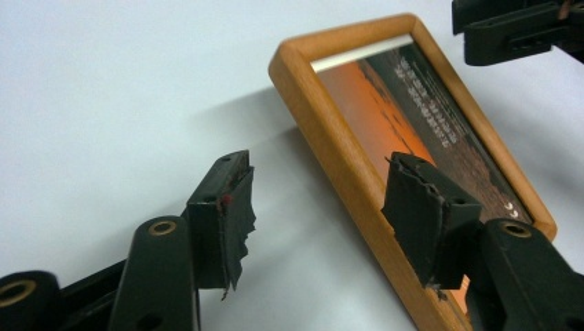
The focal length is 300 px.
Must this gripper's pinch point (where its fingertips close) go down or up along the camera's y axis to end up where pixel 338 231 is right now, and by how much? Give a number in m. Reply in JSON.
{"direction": "down", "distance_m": 0.029}

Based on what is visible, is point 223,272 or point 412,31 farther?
point 412,31

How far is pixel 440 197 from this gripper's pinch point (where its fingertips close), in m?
0.048

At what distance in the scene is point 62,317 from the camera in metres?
0.058

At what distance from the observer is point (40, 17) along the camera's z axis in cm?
20.4

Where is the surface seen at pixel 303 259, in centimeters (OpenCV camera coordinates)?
(0.6, 4.9, 15.5)

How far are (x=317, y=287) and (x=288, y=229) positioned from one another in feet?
0.108

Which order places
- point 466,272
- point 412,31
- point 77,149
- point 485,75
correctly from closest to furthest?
point 466,272 < point 77,149 < point 412,31 < point 485,75

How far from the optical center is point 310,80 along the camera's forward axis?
0.480 feet

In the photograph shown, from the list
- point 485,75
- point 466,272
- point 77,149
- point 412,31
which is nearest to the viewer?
point 466,272

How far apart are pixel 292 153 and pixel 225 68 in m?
0.086

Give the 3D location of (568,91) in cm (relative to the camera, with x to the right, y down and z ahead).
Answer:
(31.6, -8.5, 34.0)

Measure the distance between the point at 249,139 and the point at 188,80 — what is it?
63 mm

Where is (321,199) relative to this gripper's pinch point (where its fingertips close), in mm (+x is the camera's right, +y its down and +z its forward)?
(8, 12, 65)

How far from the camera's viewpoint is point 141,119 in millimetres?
178

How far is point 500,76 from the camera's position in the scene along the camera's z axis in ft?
1.053

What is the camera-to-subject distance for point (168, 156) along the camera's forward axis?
0.168 metres

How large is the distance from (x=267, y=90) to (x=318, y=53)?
0.228 feet

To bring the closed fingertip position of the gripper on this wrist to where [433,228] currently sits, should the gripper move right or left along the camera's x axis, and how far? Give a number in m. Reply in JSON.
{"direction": "right", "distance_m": 0.026}

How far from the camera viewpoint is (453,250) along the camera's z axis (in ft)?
0.243

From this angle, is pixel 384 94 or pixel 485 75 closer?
pixel 384 94

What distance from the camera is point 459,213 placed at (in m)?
0.071

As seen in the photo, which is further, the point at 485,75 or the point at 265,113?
the point at 485,75

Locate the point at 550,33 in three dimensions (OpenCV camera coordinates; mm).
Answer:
(133, -68, 153)

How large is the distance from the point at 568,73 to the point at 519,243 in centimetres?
44.0

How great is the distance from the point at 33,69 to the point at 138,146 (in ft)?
0.278

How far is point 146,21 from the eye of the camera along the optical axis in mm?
228
